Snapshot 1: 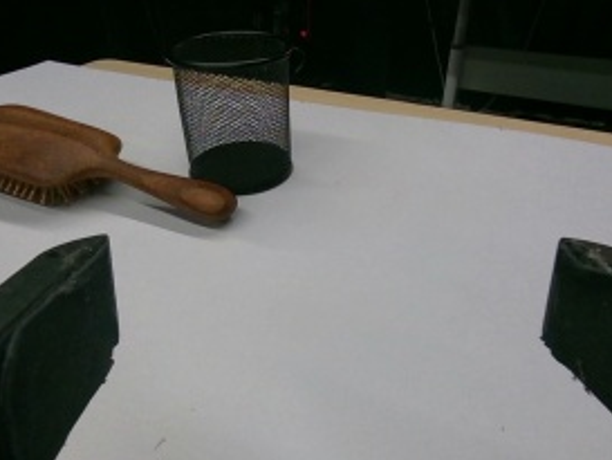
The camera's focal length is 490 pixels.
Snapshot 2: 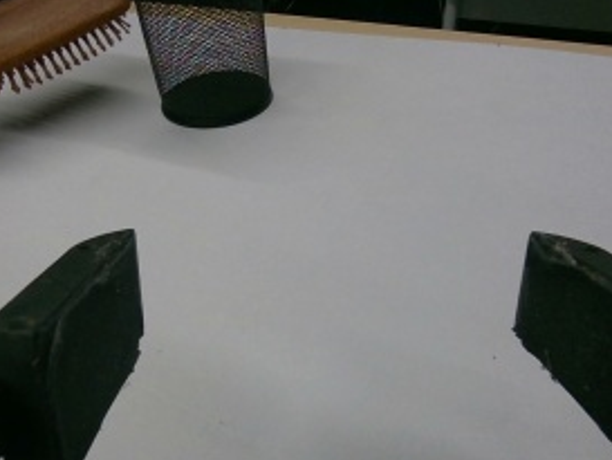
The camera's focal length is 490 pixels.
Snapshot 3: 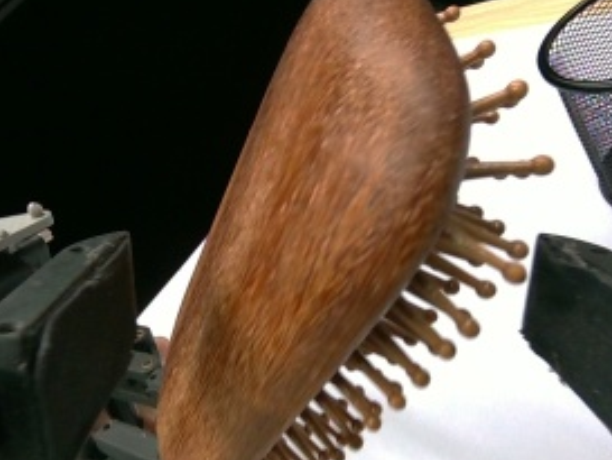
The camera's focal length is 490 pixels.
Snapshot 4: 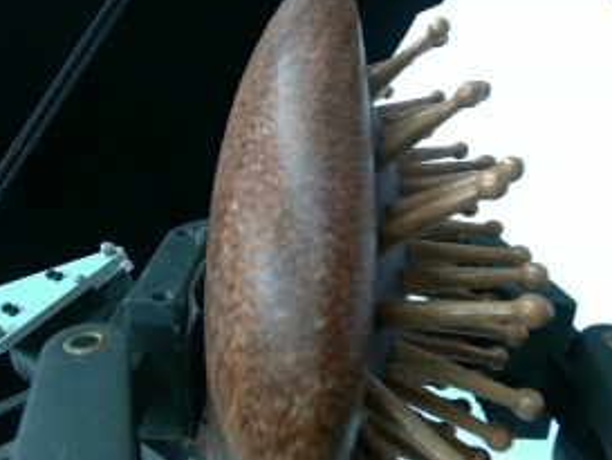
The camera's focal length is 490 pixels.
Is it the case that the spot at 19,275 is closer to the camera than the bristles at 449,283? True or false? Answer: false
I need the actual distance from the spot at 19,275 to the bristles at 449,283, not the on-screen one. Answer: 120.8 cm
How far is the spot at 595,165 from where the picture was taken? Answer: 28.1 cm
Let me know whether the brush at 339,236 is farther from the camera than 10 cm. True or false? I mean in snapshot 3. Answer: false
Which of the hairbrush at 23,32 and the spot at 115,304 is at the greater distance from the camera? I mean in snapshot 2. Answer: the hairbrush at 23,32
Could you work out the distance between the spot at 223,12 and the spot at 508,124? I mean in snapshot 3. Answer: 107.3 cm
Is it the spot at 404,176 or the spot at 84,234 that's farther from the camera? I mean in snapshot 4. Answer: the spot at 84,234
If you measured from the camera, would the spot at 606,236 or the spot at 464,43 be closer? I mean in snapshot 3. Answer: the spot at 606,236
